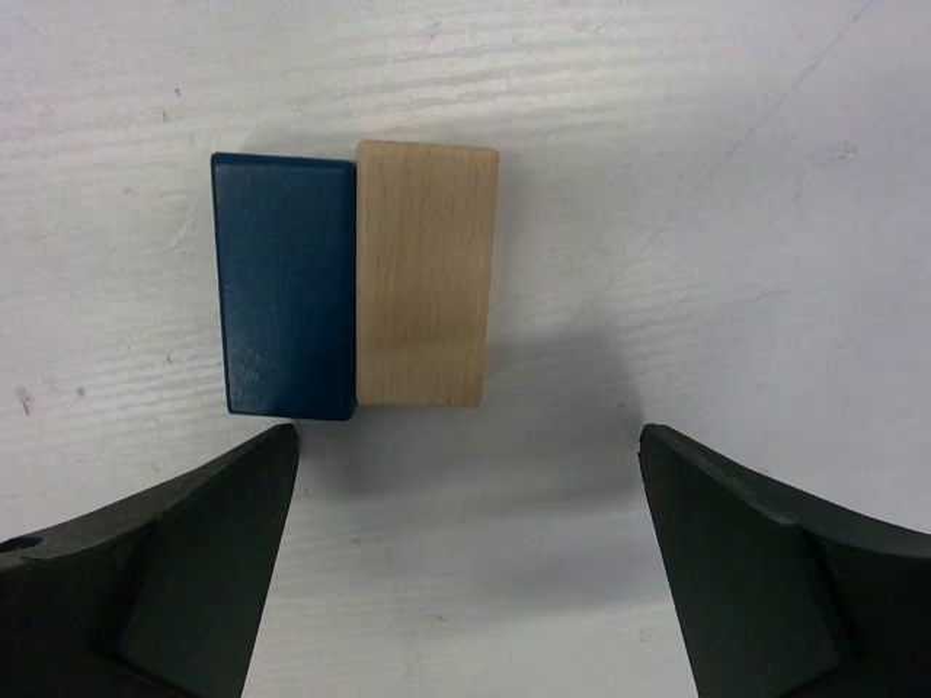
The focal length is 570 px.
To bring the blue block located at (282, 210) to the horizontal middle of the image, push it to the right.
Left/right direction to push the blue block located at (282, 210) to the pale tan rectangular wooden block located at (428, 197): right.
